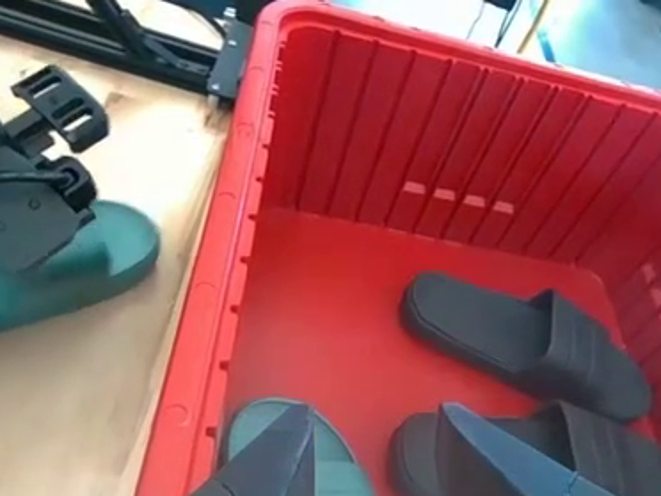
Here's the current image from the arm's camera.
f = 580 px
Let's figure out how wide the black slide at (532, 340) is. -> Edge to edge, the black slide at (532, 340) spans 3.6 inches.
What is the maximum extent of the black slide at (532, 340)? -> End to end, the black slide at (532, 340) spans about 9.2 inches.
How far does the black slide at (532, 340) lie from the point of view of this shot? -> The distance between the lens and the black slide at (532, 340) is 20.4 inches.
